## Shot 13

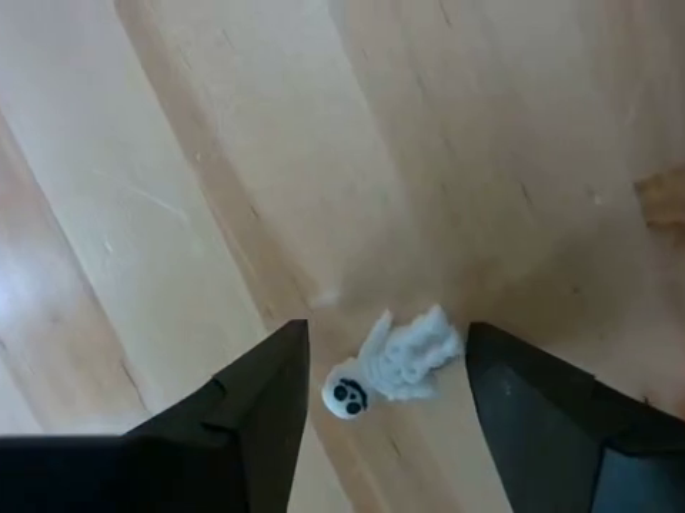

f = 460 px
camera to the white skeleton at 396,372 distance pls 113 mm
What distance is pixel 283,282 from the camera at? 116 mm
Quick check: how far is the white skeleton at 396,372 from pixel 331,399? 19 mm
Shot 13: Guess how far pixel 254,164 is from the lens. 110 mm
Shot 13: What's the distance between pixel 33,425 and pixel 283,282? 100 mm
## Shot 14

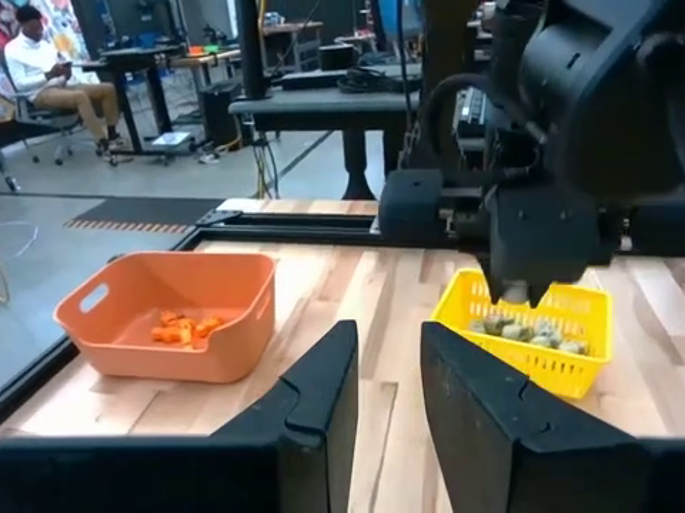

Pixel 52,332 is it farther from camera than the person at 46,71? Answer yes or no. no
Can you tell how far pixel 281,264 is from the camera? 664 mm
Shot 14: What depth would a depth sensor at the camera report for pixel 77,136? 4867 mm
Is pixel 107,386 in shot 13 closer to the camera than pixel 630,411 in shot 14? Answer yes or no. yes
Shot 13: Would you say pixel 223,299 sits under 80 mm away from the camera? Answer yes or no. no
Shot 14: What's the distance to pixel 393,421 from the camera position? 399 mm
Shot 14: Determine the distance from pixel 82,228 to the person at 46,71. 1793 mm
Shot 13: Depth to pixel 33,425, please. 146 mm
